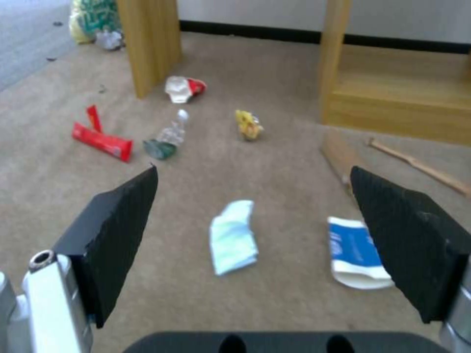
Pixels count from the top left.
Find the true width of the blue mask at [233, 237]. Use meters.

I'd say 0.092 m.

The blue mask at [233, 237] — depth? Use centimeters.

It's roughly 47.9 cm from the lens.

